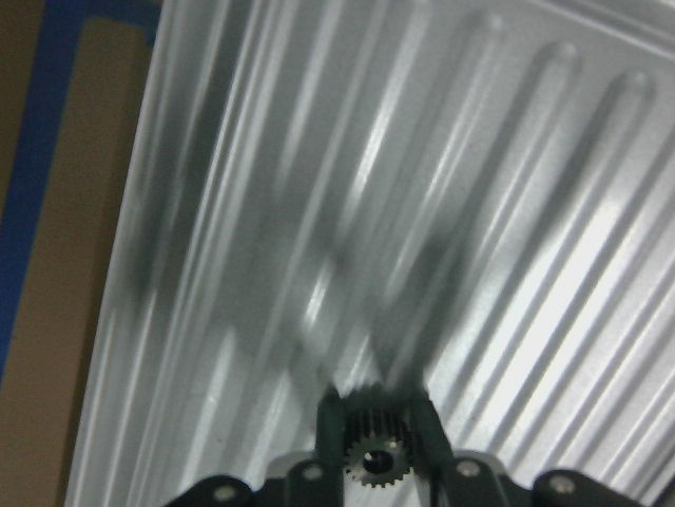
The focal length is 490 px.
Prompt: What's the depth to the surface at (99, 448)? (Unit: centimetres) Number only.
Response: 16

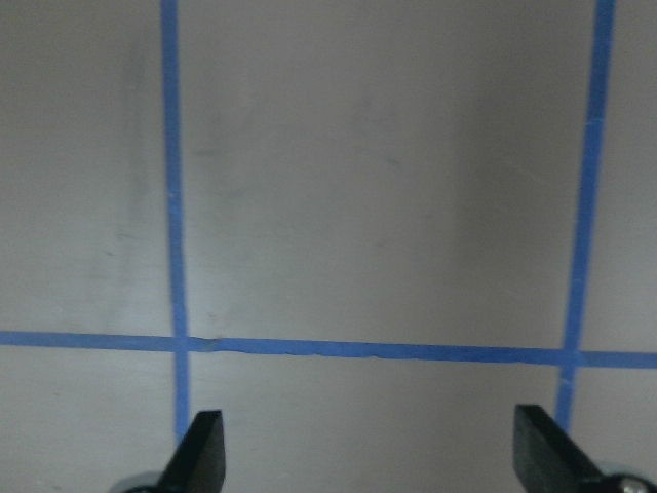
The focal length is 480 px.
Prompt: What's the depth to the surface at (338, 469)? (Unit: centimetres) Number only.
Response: 31

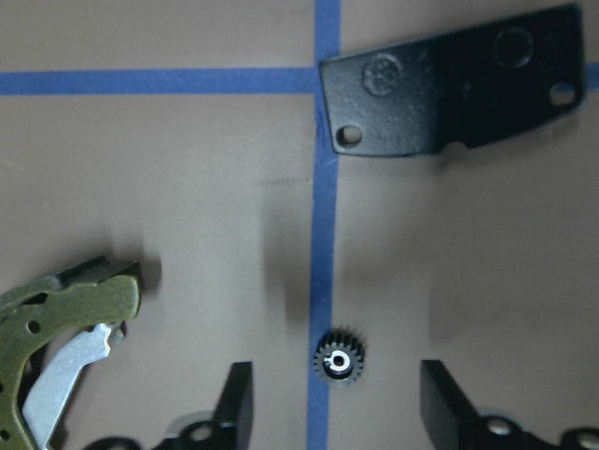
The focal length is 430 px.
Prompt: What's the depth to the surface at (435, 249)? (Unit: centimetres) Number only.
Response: 18

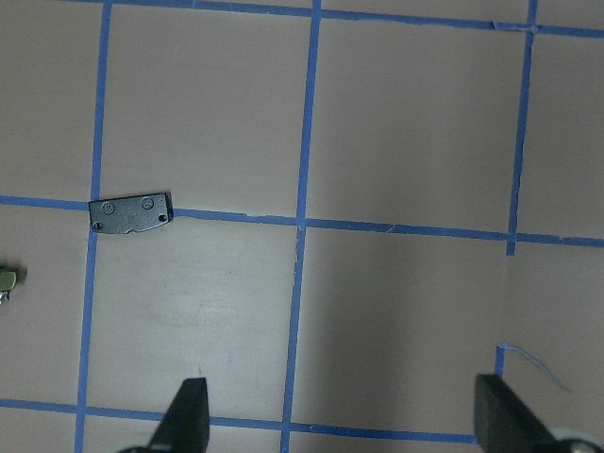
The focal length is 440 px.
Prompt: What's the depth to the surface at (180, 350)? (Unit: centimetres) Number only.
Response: 51

